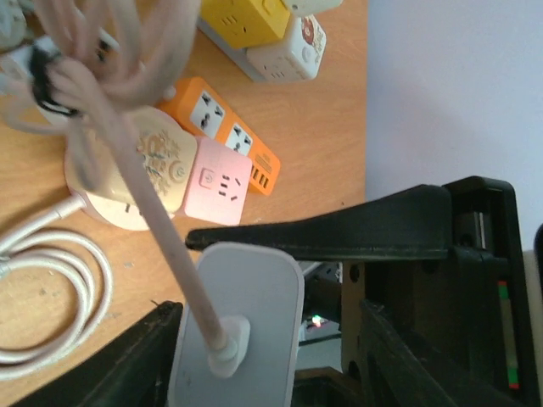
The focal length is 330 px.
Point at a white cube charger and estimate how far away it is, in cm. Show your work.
Location: (291, 59)
Opposite edges: (263, 76), (324, 31)
Size in pixels = sqrt((324 - 263)^2 + (76 - 31)^2) = 76 px
Real size: about 7.8 cm
Depth = focal length * real size / size in pixels = 330 * 7.8 / 76 = 33.9 cm
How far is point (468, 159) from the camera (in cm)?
62.8
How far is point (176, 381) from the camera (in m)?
0.079
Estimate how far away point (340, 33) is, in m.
0.556
